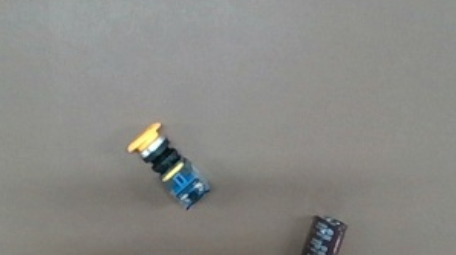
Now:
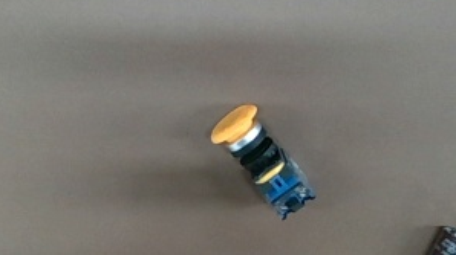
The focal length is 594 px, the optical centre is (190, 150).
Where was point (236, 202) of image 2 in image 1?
[151, 203]
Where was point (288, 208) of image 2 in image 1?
[190, 200]
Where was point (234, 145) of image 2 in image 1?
[145, 153]
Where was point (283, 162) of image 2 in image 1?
[183, 163]
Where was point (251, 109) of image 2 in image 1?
[156, 124]
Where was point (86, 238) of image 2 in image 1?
[34, 240]
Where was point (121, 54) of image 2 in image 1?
[57, 89]
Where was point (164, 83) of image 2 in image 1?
[91, 110]
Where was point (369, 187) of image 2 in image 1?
[255, 185]
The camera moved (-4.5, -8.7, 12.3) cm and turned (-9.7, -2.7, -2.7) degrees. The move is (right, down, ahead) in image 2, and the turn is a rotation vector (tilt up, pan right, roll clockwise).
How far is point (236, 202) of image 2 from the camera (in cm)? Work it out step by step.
In image 1: (151, 203)
Lens distortion: small
With the camera's turn undone = (151, 203) rotated by (9.7, 2.7, 2.7) degrees = (179, 101)
Disparity in y = 101 − 202 = -101 px
Pixels from centre = 101 − 150 = -49 px
Depth = (focal length × move down − pixels from centre × move ahead) / disparity = (594 × (-8.7) − (-49) × 12.3) / (-101) = (-5167.8 − (-602.7)) / (-101) = -4565.1 / (-101) = 45.2 cm
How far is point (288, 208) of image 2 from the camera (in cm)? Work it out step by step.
In image 1: (190, 200)
Lens distortion: small
With the camera's turn undone = (190, 200) rotated by (9.7, 2.7, 2.7) degrees = (218, 100)
Disparity in y = 100 − 208 = -108 px
Pixels from centre = 100 − 150 = -50 px
Depth = (focal length × move down − pixels from centre × move ahead) / disparity = (594 × (-8.7) − (-50) × 12.3) / (-108) = (-5167.8 − (-615)) / (-108) = -4552.8 / (-108) = 42.2 cm
